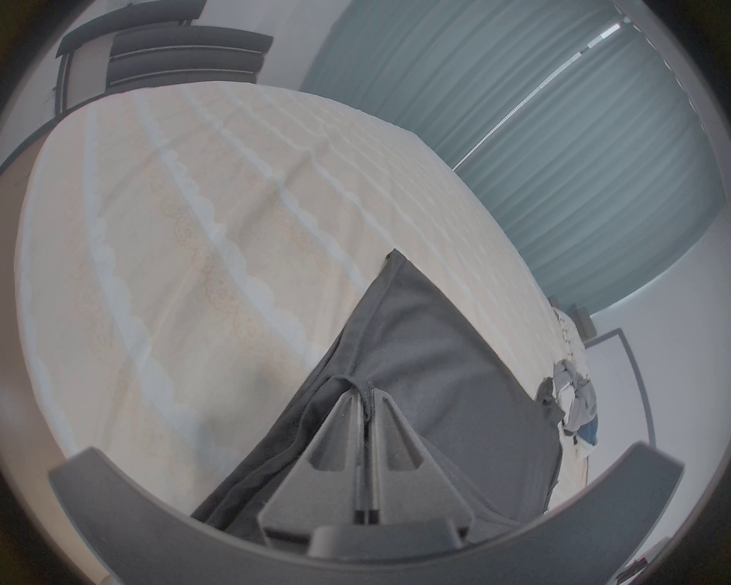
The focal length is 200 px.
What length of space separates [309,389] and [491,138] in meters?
1.641

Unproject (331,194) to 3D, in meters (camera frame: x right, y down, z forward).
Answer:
(-0.037, -0.109, 0.204)

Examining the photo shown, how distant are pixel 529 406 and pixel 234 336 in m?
0.390

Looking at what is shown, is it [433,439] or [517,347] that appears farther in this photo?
[517,347]

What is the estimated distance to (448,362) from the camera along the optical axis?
0.541ft

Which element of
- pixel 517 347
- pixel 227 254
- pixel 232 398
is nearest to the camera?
pixel 232 398

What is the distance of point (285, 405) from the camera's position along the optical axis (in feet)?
0.314

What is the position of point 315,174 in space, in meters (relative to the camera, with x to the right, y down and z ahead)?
(-0.058, -0.138, 0.206)

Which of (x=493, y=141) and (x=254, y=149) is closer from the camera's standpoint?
(x=254, y=149)

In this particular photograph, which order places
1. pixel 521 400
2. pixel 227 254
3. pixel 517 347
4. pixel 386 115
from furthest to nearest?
1. pixel 386 115
2. pixel 517 347
3. pixel 521 400
4. pixel 227 254

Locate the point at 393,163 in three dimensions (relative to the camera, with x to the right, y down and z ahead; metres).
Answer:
(0.062, -0.277, 0.377)

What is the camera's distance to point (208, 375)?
0.080 m

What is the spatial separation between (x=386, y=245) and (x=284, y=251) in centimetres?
11.5

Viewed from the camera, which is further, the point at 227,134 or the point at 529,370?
the point at 529,370

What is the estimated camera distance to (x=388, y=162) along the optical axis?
364 mm

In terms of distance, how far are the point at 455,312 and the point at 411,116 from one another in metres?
1.643

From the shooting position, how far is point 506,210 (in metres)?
1.177

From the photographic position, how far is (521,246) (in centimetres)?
124.8

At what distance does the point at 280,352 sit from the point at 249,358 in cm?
1.8

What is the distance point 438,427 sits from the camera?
12.6cm

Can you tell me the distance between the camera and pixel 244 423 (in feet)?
0.259

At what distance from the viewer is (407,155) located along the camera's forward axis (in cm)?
49.0

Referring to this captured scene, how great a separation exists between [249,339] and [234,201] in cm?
10.9
